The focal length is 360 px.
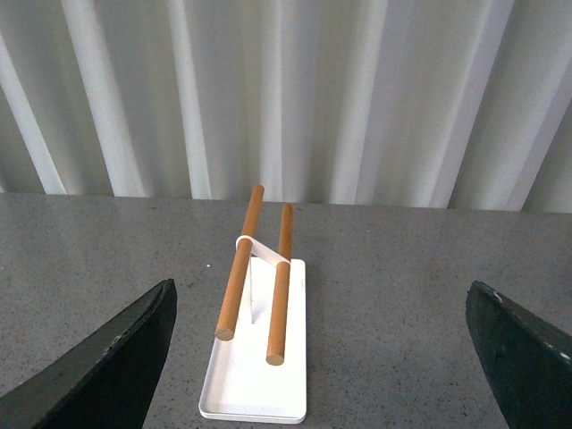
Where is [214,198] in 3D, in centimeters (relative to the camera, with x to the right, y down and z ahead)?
(-14.1, -4.1, 70.4)

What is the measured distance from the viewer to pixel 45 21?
556 mm

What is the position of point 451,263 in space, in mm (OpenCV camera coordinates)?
(264, 69, 565)

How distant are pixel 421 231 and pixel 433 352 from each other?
0.28 m

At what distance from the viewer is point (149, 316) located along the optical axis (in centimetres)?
8.2

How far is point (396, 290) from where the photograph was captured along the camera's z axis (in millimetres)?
502

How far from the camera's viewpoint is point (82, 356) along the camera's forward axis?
68 mm

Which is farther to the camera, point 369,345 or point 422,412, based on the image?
point 369,345

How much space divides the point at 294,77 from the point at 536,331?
0.56m

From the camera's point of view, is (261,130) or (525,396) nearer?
(525,396)

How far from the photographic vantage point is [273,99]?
0.59 metres

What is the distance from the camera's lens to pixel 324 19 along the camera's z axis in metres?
0.54

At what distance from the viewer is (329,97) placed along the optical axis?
0.61m

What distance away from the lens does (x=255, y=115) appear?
637 millimetres

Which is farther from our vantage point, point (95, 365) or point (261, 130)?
point (261, 130)

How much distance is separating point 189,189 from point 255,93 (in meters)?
0.24

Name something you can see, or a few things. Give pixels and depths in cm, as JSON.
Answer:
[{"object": "desktop", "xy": [402, 313], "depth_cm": 46.7}]

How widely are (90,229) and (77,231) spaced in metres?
0.02
